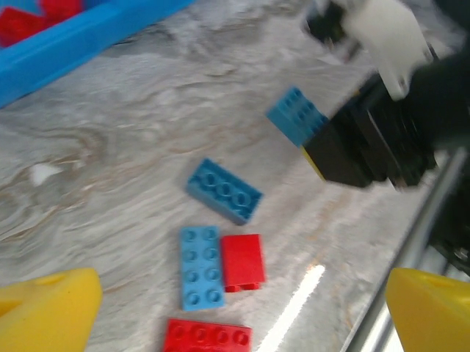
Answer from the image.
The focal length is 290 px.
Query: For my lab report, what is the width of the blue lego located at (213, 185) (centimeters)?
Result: 3.6
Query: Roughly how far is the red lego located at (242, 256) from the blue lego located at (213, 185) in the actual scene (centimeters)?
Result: 6.6
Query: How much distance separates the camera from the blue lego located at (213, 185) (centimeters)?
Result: 25.2
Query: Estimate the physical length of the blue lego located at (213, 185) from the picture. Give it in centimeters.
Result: 6.3
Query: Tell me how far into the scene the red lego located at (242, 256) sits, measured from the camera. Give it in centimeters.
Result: 22.7
